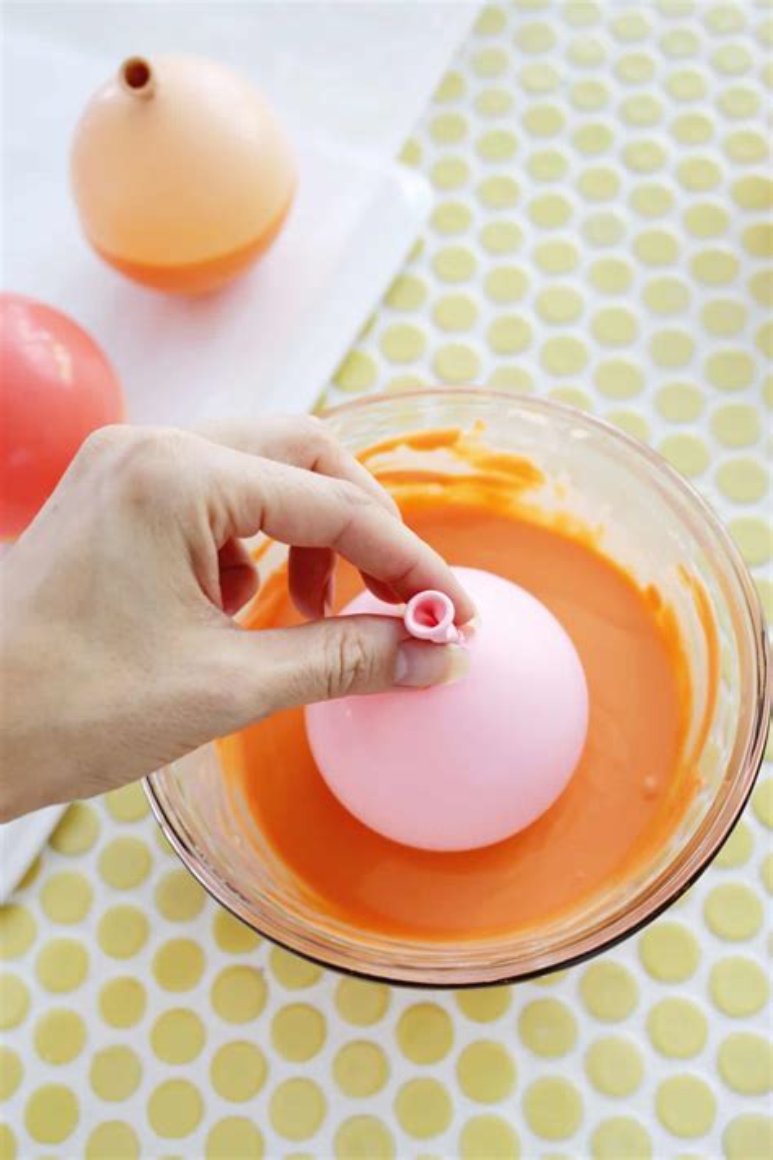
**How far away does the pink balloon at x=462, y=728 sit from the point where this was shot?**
600 mm from the camera.

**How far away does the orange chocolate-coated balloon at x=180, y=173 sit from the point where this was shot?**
683 mm from the camera.

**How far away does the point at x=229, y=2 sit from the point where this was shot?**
794 mm from the camera.

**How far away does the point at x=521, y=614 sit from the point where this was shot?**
620 mm from the camera.

